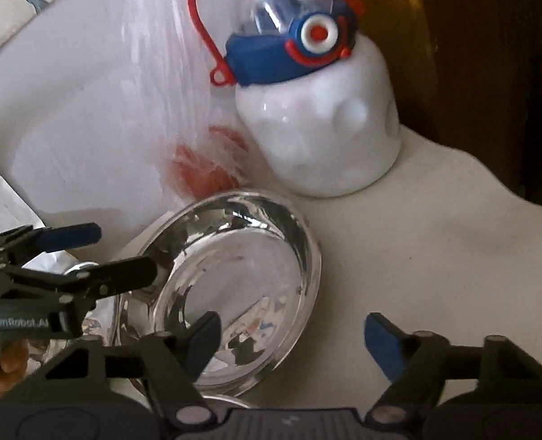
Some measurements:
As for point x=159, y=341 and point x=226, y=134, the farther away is point x=226, y=134.
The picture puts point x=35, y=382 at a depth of 5 centimetres.
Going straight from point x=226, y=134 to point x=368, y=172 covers 11 centimetres.
